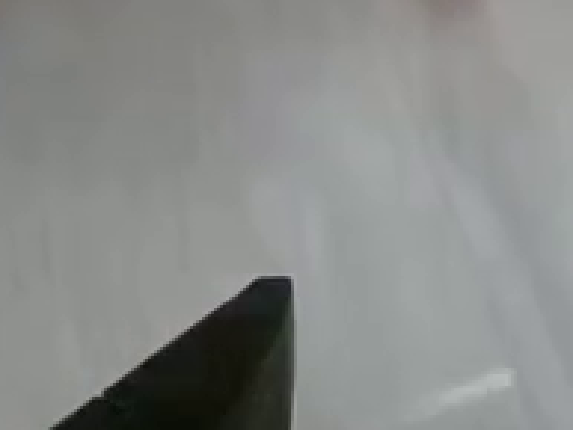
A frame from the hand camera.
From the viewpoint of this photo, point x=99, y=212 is 0.211 m away.
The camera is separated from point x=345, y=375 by 0.193 m.
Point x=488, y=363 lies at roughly 0.190 m from the camera.
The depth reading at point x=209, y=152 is 0.212 m.
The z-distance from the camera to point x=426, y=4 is 0.217 m.
